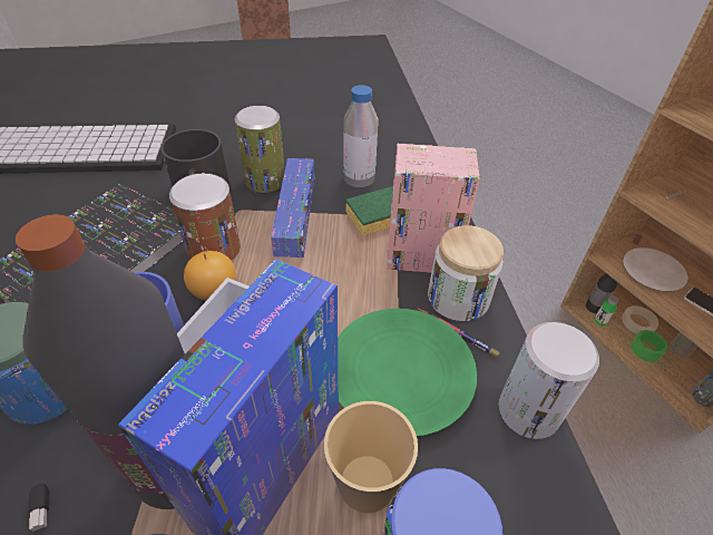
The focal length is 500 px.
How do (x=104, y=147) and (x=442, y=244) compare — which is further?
(x=104, y=147)

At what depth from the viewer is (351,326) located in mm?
608

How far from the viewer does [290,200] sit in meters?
0.737

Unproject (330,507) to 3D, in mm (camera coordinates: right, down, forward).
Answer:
(-25, 228, 475)

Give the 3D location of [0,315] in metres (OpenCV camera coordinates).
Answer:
(-0.346, 0.047, 0.487)

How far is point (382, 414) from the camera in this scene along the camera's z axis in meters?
0.460

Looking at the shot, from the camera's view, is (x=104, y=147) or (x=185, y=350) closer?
(x=185, y=350)

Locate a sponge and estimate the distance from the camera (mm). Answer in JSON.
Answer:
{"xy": [371, 210], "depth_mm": 744}

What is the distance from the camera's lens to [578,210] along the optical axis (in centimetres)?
222.9

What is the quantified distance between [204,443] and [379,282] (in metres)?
0.406

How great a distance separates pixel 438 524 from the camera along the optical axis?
0.352m

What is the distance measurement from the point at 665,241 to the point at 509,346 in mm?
1360

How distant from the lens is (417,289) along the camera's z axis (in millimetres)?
672

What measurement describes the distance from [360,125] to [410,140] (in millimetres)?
206

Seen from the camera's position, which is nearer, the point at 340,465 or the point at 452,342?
the point at 340,465

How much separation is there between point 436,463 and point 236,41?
1.099 meters

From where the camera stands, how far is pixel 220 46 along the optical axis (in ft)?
3.937

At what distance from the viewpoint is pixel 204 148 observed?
79.1 cm

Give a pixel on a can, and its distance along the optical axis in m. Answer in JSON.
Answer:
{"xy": [205, 215], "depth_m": 0.620}

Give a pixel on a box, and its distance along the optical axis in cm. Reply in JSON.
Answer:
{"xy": [429, 201], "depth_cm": 60.4}
